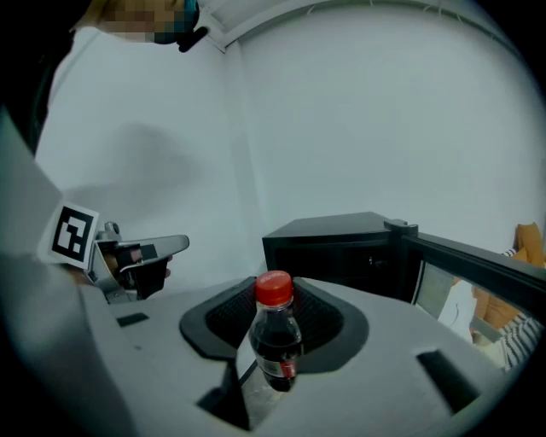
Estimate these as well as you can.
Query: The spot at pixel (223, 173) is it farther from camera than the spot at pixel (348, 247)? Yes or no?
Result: yes
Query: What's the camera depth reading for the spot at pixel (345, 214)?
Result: about 54.0 centimeters
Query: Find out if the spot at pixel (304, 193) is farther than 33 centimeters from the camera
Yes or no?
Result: yes
